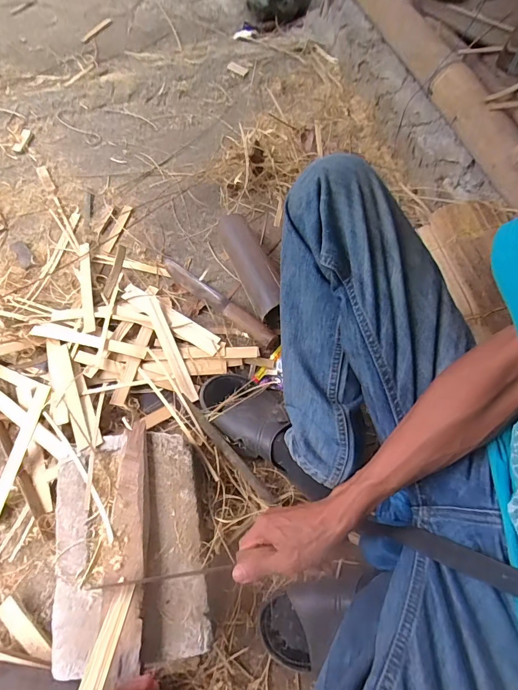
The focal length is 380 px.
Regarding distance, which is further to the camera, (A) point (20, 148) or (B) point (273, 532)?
(A) point (20, 148)

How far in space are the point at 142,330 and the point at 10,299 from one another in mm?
280

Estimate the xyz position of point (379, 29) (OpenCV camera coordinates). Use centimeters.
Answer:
(29.4, -77.9, 96.4)

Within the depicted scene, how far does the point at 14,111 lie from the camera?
94.8 cm

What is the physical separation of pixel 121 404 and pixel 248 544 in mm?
321

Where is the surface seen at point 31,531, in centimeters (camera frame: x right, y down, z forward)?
(-36.0, 29.4, 58.1)

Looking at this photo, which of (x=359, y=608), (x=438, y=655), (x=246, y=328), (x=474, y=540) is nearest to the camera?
(x=438, y=655)

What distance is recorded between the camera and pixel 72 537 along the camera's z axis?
50.8 cm

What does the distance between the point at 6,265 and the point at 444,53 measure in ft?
3.326

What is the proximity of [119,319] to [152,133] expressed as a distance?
559mm

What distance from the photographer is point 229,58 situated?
109.0 cm

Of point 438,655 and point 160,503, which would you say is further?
point 160,503

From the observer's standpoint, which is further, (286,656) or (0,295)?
(0,295)

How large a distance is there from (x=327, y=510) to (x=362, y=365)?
0.545ft

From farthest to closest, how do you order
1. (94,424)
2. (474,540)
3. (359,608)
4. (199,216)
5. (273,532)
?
(199,216) → (94,424) → (359,608) → (273,532) → (474,540)

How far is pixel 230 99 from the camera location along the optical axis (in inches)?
40.58

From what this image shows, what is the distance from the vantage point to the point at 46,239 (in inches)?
32.07

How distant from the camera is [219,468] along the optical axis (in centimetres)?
60.3

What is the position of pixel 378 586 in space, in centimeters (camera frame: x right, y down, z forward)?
(15.0, 30.9, 49.4)

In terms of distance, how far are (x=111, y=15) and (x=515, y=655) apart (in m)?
1.780

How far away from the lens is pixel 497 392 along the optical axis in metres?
0.358

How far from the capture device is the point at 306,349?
504 millimetres

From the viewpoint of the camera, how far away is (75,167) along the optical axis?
903 millimetres
